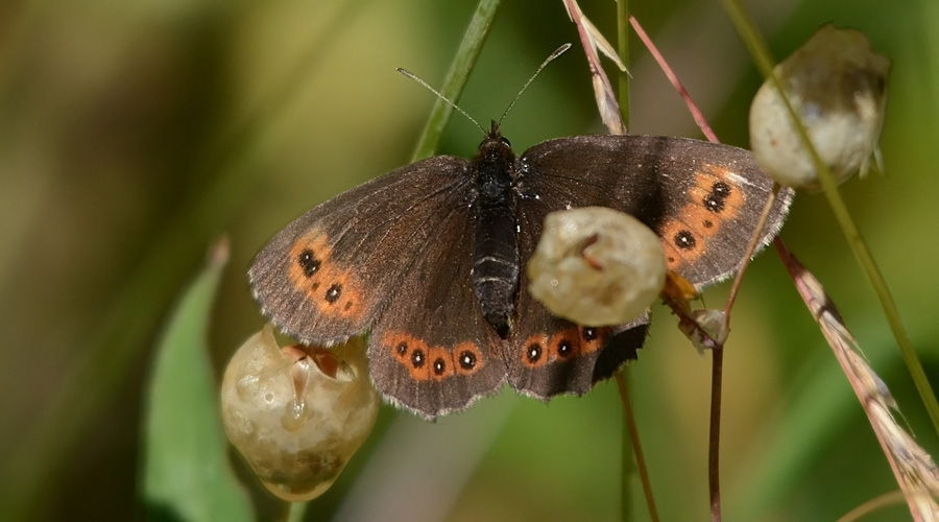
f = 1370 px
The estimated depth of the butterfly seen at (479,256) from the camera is 10.6 centimeters.
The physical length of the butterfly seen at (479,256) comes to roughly 4.0 centimeters.
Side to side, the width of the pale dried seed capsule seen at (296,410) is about 1.2 centimeters.
